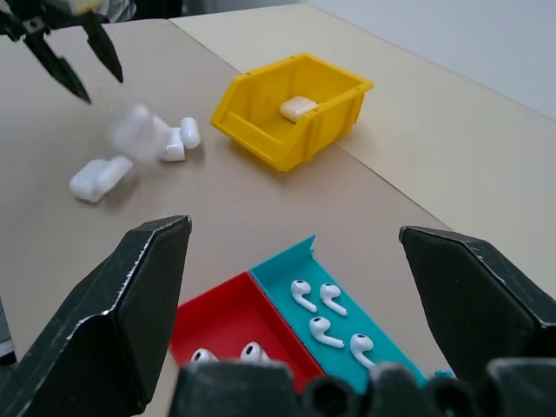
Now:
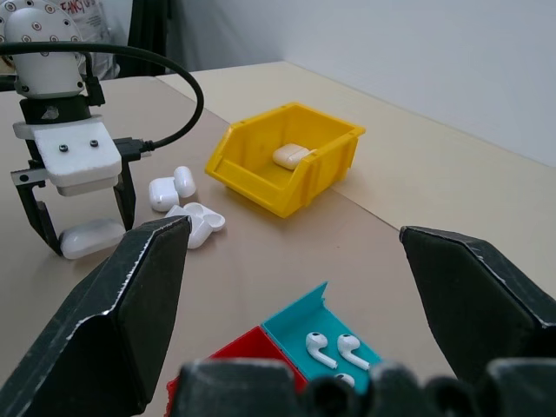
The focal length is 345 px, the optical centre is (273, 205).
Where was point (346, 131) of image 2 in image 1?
[353, 86]
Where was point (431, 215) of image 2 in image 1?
[432, 175]
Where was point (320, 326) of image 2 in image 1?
[305, 274]
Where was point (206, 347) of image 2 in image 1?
[199, 287]
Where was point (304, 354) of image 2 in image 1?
[288, 298]
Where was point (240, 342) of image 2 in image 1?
[227, 285]
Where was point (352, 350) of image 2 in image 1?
[332, 298]
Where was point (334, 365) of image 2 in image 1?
[314, 309]
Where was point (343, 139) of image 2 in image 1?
[349, 94]
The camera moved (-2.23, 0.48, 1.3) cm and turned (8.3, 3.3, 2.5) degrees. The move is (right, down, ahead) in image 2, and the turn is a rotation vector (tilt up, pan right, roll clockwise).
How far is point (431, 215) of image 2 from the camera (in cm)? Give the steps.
Same point in image 1: (432, 175)
Lens distortion: small
Corrected for the turn = (432, 175) rotated by (-8.3, -3.3, -2.5) degrees = (408, 219)
Shift in x = 408 - 431 = -23 px
Pixels from centre = 408 - 273 = 135 px
Depth = (focal length × move right - pixels from centre × move ahead) / shift = (345 × (-2.23) - 135 × 1.3) / (-23) = (-769.35 - 175.5) / (-23) = -944.85 / (-23) = 41.1 cm
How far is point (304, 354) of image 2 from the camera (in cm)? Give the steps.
Same point in image 1: (288, 298)
Lens distortion: small
Corrected for the turn = (288, 298) rotated by (-8.3, -3.3, -2.5) degrees = (274, 354)
Shift in x = 274 - 304 = -30 px
Pixels from centre = 274 - 273 = 1 px
Depth = (focal length × move right - pixels from centre × move ahead) / shift = (345 × (-2.23) - 1 × 1.3) / (-30) = (-769.35 - 1.3) / (-30) = -770.65 / (-30) = 25.7 cm
